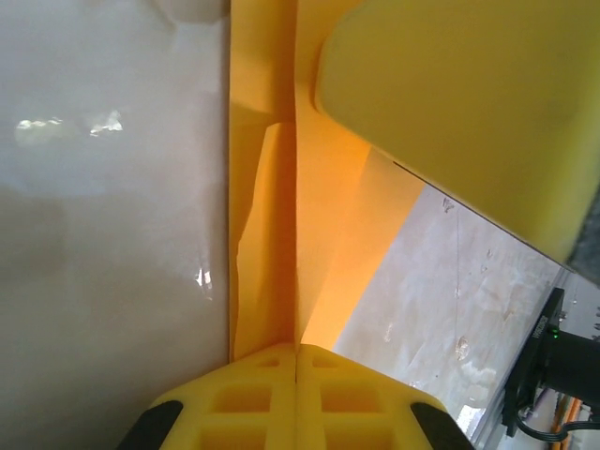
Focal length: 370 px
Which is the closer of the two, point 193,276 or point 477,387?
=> point 193,276
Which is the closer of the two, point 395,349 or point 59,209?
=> point 59,209
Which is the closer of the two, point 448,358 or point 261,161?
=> point 261,161
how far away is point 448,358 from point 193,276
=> 17.1 cm
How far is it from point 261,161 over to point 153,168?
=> 2.2 cm
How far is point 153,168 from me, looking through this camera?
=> 6.2 cm
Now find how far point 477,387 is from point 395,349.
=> 15.4 cm
